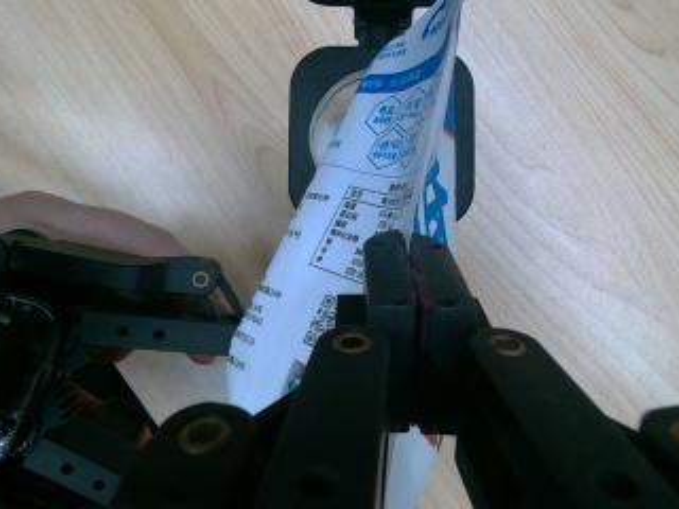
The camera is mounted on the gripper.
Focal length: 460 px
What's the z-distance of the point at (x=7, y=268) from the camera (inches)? Close to 5.1 inches.
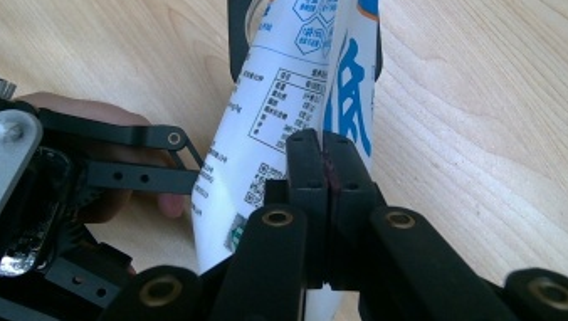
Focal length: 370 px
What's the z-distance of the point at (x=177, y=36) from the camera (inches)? Close to 10.2 inches.
